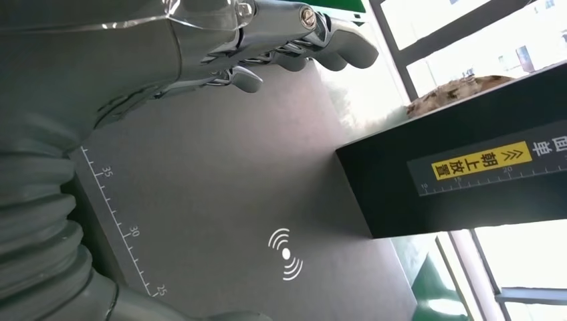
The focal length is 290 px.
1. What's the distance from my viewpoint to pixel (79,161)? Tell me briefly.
Depth: 196 mm.
